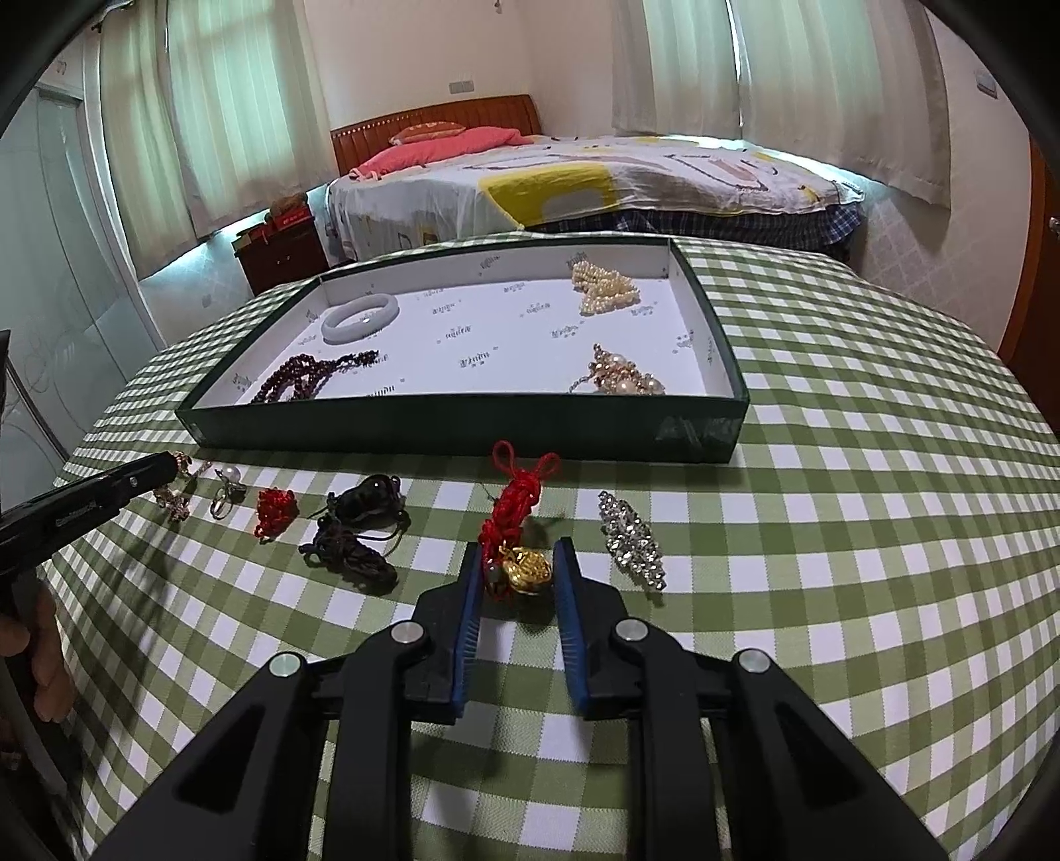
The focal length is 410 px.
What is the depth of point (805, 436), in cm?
16.0
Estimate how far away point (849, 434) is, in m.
0.155
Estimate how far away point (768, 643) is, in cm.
10.2
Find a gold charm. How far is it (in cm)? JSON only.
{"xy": [528, 572], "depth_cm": 11.8}
